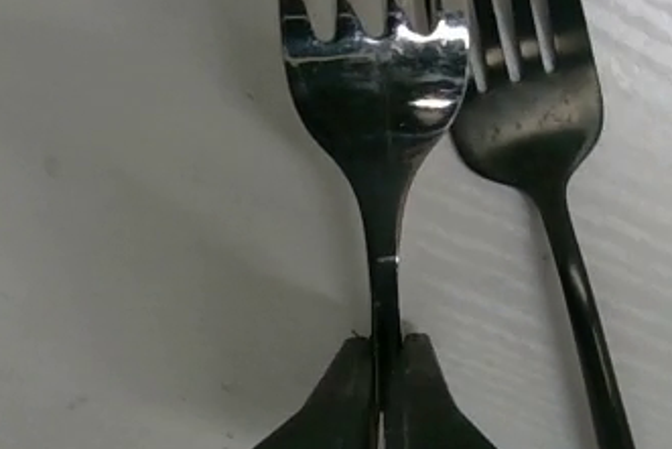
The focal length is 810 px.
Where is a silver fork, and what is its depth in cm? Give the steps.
Location: (526, 131)
Endpoints: (461, 156), (594, 141)
Size in the image = √((594 − 461)² + (156 − 141)²) = 134 px
Physical size ≈ 2.3 cm
Distance from the camera = focal length × physical size ÷ size in the image = 810 × 2.3 ÷ 134 = 13.9 cm
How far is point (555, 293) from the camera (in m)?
0.148
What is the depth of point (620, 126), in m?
0.141
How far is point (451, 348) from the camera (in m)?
0.151
